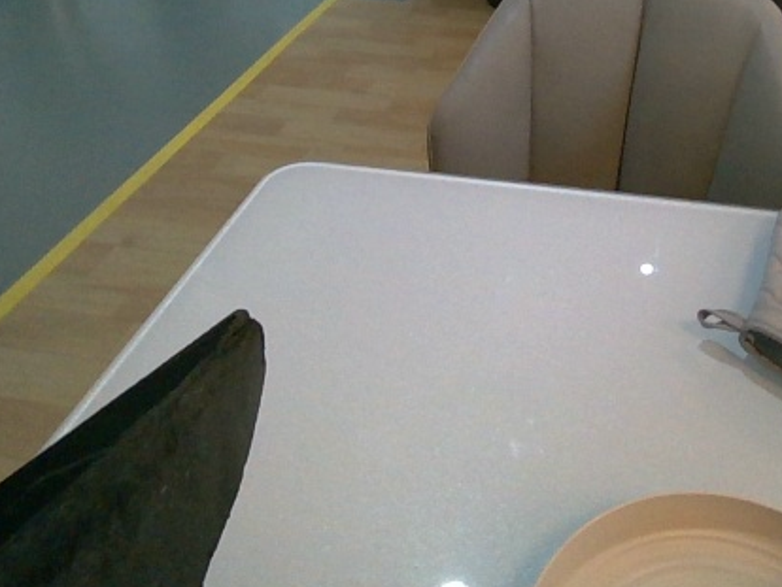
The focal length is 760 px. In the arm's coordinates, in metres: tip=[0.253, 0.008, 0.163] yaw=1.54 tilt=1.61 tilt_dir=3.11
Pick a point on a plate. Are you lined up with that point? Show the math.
Plate: at (694, 561)
Spot straight below the gripper: below the picture
Offset right in the picture ≈ 0.113 m
Offset up in the picture ≈ 0.203 m
Picture right, in the arm's axes = (cos(yaw), sin(yaw)) = (cos(1.54), sin(1.54)) = (0.031, 1.000)
Picture up, in the arm's axes = (-sin(yaw), cos(yaw)) = (-1.000, 0.031)
Move = offset right × picture right + offset up × picture up = 0.113 × (0.031, 1.000) + 0.203 × (-1.000, 0.031) = (-0.199, 0.119) m
Target = tip + move = (0.253, 0.008) + (-0.199, 0.119) = (0.054, 0.127) m
Distance to move = √((-0.199)² + 0.119²) = 0.232 m
Lined up (within 0.02 m)? 0.232 ≥ 0.02, so no
